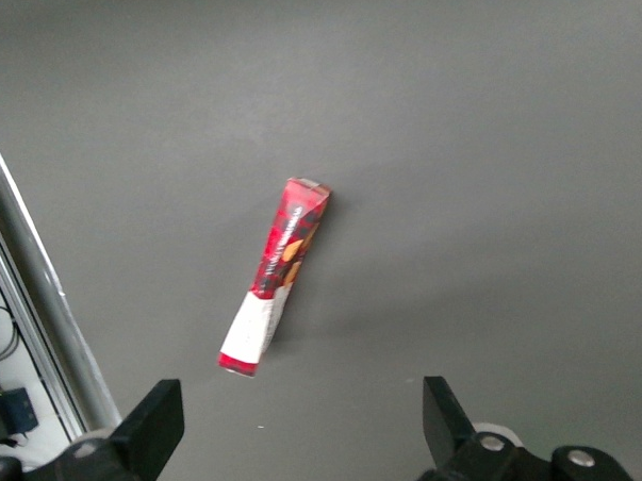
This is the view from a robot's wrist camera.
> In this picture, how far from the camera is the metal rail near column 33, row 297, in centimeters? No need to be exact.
~53 cm
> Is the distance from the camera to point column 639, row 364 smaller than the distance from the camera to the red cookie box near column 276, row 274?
no
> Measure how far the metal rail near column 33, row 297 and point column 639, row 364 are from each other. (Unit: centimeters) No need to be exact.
~79 cm
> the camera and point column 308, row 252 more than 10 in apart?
yes
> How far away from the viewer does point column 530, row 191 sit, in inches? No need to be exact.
~19 in
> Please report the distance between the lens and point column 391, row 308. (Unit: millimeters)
~522 mm
